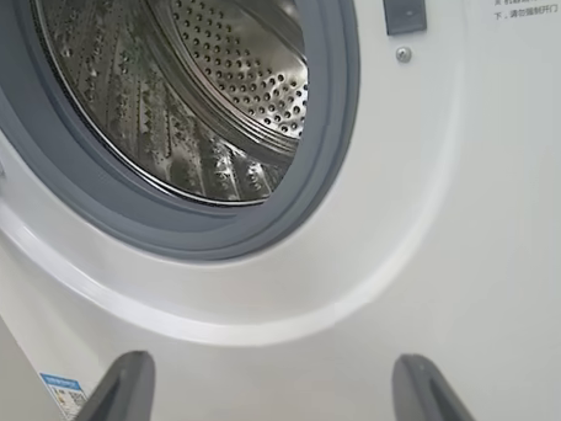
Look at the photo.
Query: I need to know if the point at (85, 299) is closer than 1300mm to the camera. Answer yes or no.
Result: Yes
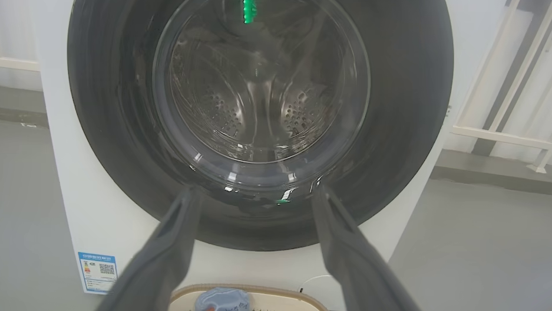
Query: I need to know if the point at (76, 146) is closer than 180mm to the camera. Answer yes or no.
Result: No
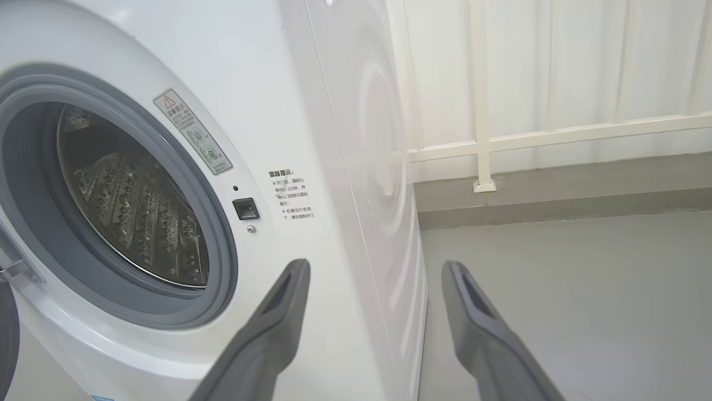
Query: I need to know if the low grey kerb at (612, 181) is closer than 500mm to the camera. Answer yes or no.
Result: No
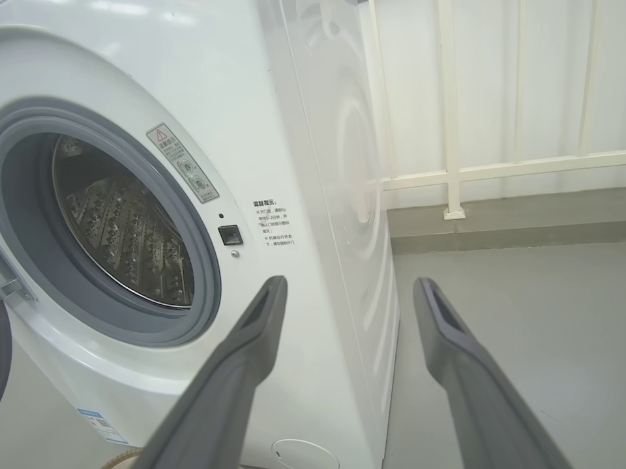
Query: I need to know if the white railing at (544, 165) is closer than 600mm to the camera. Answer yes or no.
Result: No
